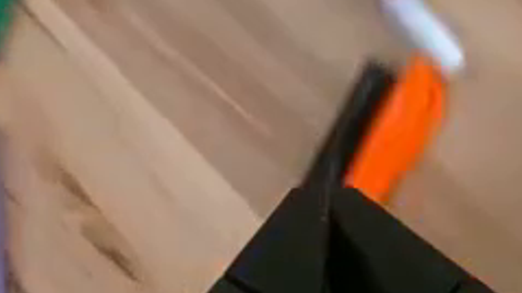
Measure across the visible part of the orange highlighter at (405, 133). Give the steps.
Actual span ≈ 1.7 cm
Opposite edges: (375, 115), (426, 146)
Apparent span = √((426 - 375)² + (146 - 115)²) = 60 px
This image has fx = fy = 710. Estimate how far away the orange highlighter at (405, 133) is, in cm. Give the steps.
Depth = focal length × actual span / apparent span = 710 × 1.7 / 60 = 20.1 cm
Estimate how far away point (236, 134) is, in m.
0.24
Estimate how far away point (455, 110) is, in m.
0.21
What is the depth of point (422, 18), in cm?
21.3
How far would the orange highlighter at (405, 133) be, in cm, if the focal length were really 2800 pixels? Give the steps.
Depth = focal length × actual span / apparent span = 2800 × 1.7 / 60 = 79.3 cm
